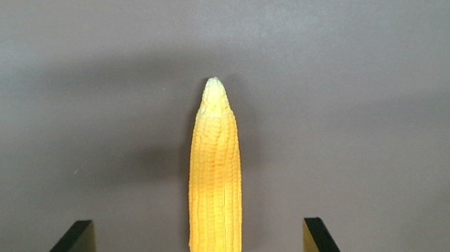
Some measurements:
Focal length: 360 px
Question: Check whether the corn sits less than 26cm away from the jaw tips. Yes or no?
Answer: yes

